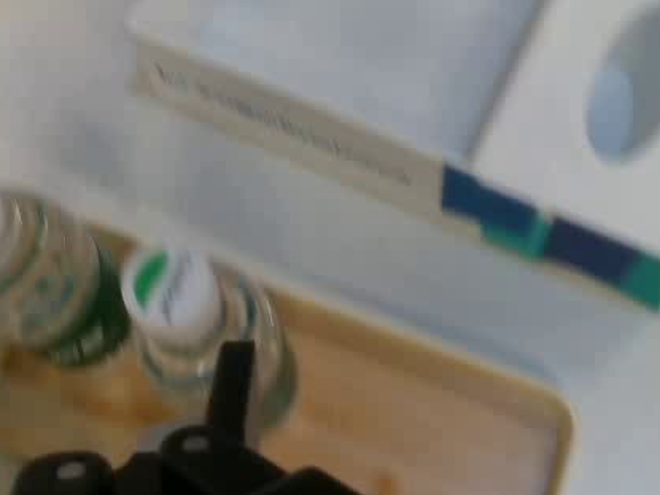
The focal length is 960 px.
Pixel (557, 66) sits eighteen inches from the camera.
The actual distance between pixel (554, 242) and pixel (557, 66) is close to three inches.
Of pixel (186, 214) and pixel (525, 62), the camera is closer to pixel (525, 62).
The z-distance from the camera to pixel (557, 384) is nineteen inches.
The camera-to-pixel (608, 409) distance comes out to nineteen inches.
